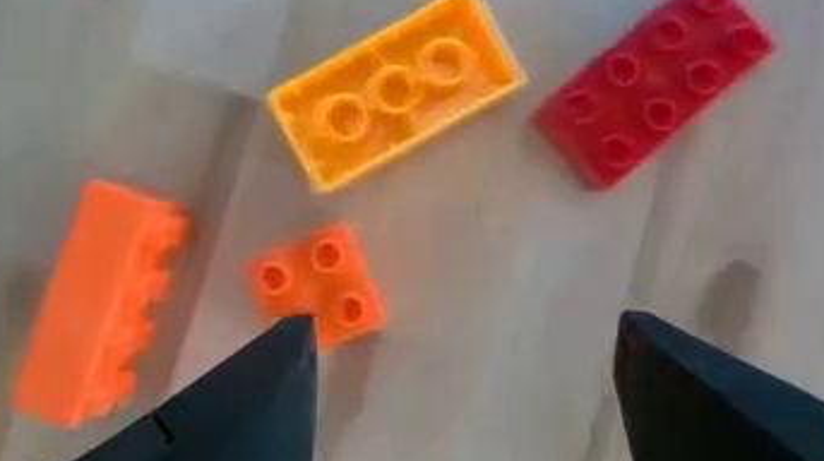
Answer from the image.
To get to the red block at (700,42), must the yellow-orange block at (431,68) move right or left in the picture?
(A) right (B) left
A

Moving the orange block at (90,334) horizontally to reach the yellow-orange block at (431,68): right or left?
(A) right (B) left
A

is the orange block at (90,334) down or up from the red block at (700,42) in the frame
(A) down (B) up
A

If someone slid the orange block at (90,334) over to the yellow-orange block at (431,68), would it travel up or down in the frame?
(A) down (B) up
B

